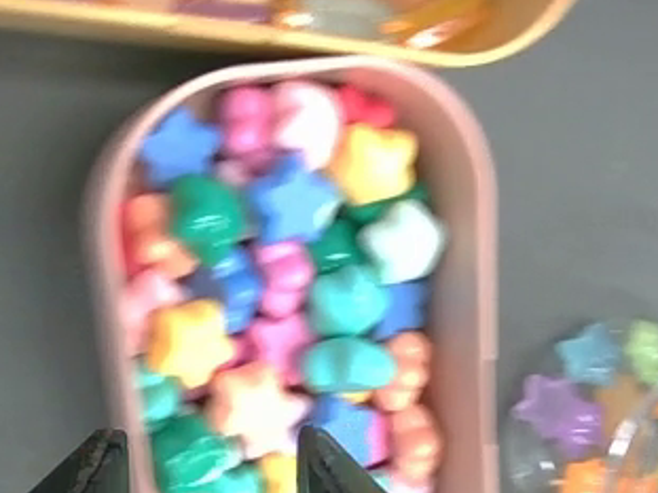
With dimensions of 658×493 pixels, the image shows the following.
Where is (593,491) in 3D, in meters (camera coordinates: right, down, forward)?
(0.093, 0.087, 0.299)

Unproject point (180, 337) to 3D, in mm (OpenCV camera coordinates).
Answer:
(-38, 23, 209)

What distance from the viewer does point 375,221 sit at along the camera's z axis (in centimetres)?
23.5

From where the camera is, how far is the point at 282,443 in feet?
0.76

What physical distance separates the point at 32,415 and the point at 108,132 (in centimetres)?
8.3

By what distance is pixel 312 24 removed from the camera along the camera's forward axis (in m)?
0.22

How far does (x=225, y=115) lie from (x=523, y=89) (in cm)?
10.6

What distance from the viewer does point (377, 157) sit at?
225 mm

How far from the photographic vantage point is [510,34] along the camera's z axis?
23.0cm

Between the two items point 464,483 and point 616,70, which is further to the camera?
point 616,70

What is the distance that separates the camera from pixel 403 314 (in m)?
0.24

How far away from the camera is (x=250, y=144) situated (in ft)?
0.72

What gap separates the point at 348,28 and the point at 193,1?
0.04m

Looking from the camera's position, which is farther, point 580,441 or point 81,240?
point 580,441

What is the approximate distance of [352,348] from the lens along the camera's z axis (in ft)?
0.76

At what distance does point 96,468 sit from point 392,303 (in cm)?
13.8

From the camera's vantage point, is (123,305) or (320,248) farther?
(320,248)

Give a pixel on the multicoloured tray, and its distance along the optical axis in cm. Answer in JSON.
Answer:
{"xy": [199, 453], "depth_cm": 21.7}
